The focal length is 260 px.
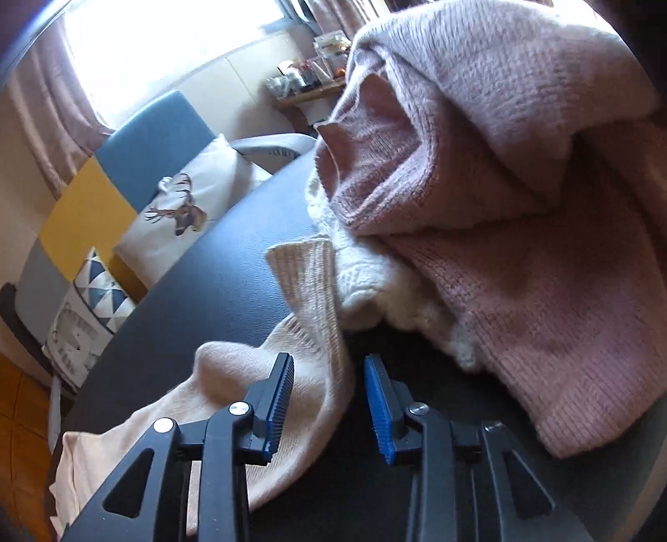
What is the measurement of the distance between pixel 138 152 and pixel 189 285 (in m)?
0.73

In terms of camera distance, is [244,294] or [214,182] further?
[214,182]

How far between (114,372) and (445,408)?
408 millimetres

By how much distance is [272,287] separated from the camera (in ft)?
0.68

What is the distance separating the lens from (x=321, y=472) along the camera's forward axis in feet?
0.36

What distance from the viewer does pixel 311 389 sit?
4.86 inches

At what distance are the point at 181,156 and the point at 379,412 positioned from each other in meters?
0.94

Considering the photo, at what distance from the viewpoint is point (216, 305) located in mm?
229

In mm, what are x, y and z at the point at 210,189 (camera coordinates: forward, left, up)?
(635, 333, 289)

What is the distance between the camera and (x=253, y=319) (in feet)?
0.65

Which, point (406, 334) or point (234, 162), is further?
point (234, 162)

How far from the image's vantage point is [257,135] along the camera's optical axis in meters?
1.03

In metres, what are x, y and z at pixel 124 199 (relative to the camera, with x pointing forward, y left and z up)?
(0.612, 0.675, 0.303)

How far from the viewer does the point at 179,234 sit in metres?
0.61

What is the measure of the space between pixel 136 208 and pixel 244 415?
897 mm

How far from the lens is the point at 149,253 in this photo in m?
0.60

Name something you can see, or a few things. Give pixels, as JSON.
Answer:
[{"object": "pink sweater", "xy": [521, 209]}, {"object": "white knit", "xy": [375, 292]}, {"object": "ribbed cuff", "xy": [308, 275]}]
